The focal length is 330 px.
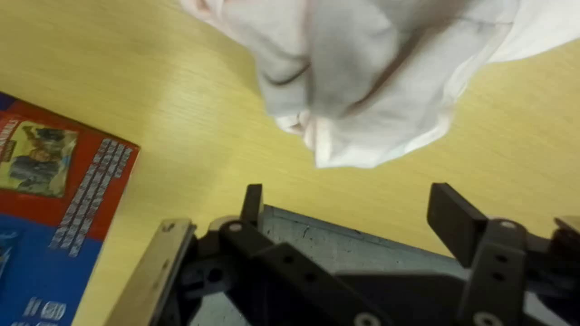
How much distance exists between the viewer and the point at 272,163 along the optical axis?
383 mm

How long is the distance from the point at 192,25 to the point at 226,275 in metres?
0.212

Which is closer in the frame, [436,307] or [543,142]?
[436,307]

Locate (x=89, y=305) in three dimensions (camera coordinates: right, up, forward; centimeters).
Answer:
(-43.6, -30.9, 72.4)

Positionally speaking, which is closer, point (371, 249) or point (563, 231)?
point (563, 231)

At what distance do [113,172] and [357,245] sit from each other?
1.125 ft

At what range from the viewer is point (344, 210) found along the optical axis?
0.461 meters

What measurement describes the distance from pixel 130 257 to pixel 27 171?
0.327 m

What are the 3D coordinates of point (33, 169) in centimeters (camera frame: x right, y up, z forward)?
(-21.5, -0.5, 27.9)

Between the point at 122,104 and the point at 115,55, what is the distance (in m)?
0.054

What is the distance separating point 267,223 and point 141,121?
7.86 inches

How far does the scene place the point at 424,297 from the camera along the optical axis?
0.086 meters

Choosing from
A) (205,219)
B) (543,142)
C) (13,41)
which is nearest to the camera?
(13,41)

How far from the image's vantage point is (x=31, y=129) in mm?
297

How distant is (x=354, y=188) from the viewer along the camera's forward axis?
16.69 inches

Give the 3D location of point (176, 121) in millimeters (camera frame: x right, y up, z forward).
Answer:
(-114, 42, 334)

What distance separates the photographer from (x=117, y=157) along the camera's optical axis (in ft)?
1.092

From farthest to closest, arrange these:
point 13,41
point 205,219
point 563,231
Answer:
1. point 205,219
2. point 13,41
3. point 563,231

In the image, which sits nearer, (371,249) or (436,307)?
(436,307)

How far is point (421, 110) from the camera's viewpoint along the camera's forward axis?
0.214 meters

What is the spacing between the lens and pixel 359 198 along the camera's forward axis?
441 millimetres

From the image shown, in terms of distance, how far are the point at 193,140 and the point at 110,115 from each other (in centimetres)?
8.1

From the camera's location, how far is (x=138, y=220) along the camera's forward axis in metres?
0.473
